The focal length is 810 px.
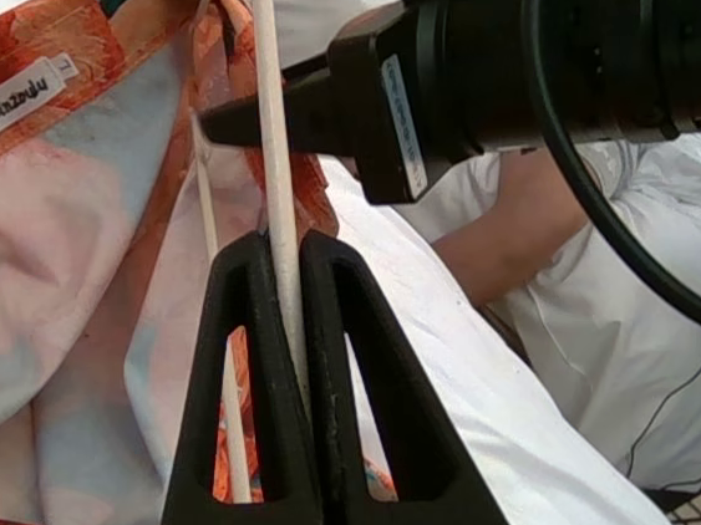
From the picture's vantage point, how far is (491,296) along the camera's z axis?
132.8cm

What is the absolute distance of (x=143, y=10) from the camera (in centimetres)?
29.4

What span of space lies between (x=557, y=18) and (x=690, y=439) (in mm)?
1224

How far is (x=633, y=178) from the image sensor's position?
1417 millimetres

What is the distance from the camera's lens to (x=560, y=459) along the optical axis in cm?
61.4

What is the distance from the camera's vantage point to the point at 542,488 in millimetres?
567

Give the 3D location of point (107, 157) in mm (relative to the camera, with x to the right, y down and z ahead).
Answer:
(-95, -41, 302)

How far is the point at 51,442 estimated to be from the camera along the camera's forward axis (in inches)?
11.45

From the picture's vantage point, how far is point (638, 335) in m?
1.243

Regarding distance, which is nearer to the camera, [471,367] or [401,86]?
[401,86]

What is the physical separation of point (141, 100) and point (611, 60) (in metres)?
0.171

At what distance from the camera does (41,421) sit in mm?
297

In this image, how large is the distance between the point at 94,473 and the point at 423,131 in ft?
0.551

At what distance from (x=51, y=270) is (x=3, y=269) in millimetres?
22

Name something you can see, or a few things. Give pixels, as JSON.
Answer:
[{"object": "seated person", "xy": [663, 310]}]

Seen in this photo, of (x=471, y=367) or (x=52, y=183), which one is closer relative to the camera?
(x=52, y=183)

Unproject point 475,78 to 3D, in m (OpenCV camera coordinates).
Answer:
(0.033, -0.051, 0.232)

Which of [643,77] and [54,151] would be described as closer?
[643,77]
